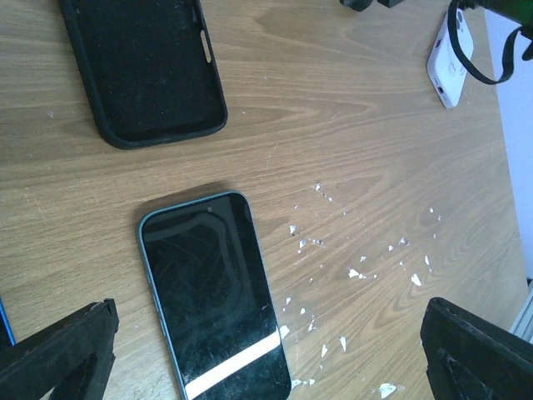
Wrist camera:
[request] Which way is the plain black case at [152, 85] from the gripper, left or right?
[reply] left
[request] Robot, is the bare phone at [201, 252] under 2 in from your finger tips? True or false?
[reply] false
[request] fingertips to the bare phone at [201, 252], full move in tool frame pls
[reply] 1.5 in left, 1.4 in down and 3.4 in forward
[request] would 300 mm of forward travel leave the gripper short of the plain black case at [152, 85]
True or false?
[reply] false
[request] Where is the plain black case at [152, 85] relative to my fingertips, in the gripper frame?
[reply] 2.5 in left, 2.1 in up and 4.7 in forward
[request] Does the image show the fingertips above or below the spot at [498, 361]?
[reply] above
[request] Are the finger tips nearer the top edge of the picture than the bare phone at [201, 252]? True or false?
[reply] false
